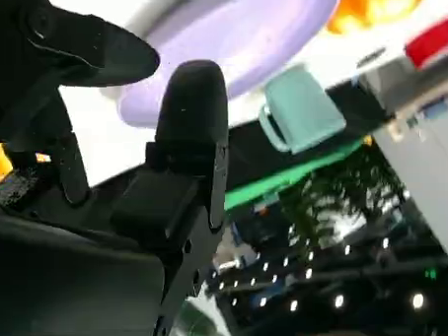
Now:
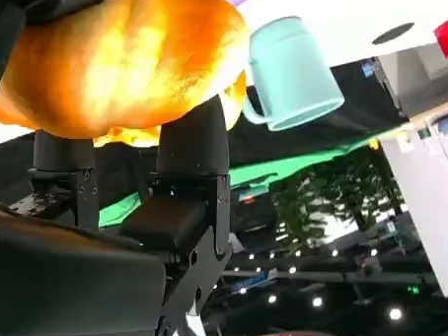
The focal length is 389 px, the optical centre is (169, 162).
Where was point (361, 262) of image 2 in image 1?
[375, 255]
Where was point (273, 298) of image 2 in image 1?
[295, 303]
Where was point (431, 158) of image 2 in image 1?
[423, 143]
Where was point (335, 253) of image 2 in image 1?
[347, 250]
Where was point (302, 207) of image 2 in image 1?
[308, 209]
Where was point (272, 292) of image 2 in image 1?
[293, 297]
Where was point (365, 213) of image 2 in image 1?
[370, 206]
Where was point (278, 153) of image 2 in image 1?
[288, 164]
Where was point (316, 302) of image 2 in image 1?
[338, 302]
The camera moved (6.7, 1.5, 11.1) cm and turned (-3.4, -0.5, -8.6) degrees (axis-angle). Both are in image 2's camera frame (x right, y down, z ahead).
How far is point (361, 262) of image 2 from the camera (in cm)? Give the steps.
Same point in image 1: (375, 255)
Lens distortion: small
With the camera's turn undone = (375, 255) rotated by (3.4, 0.5, 8.6) degrees = (362, 261)
Shift in x = 362 − 361 = 1 px, too small to triangulate
Depth by eye ≈ 404.7 cm
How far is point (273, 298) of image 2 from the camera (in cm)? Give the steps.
Same point in image 1: (295, 303)
Lens distortion: small
With the camera's turn undone = (295, 303) rotated by (3.4, 0.5, 8.6) degrees = (276, 295)
Shift in x = 276 − 273 = 3 px, too small to triangulate
Depth by eye ≈ 456.5 cm
